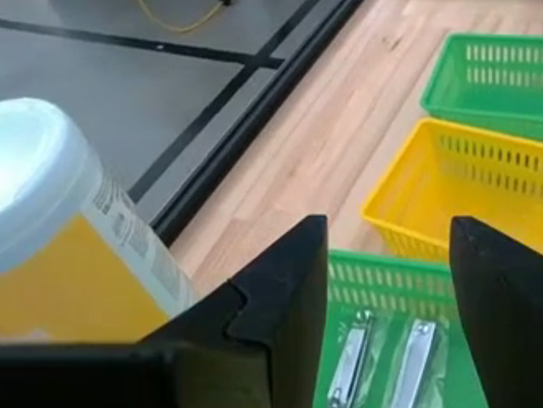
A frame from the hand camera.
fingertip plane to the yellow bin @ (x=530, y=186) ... 11.5 inches
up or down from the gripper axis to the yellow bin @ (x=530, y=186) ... down
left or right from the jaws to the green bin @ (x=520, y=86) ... right
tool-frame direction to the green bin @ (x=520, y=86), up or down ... down
